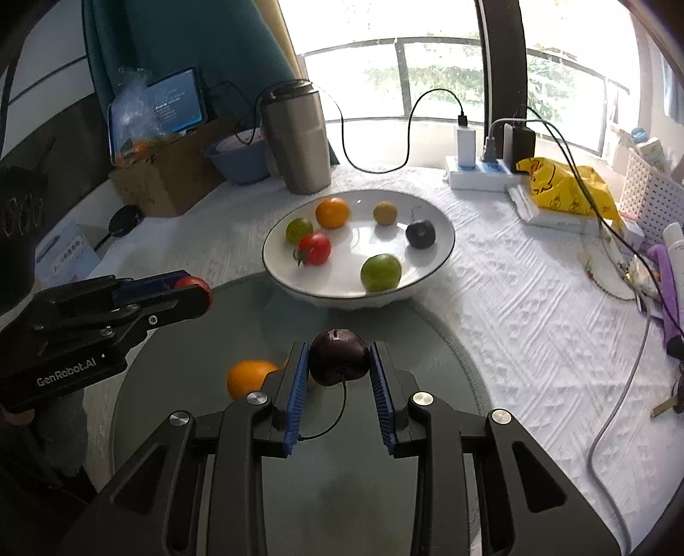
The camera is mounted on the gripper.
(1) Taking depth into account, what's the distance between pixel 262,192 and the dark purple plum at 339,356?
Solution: about 378 mm
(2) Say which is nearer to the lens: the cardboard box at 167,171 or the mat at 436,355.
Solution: the mat
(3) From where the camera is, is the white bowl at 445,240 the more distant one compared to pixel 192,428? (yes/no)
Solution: yes
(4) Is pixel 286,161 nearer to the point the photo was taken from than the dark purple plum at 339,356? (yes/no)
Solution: no
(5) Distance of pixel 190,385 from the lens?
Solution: about 178 mm
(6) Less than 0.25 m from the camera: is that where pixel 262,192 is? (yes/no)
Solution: no
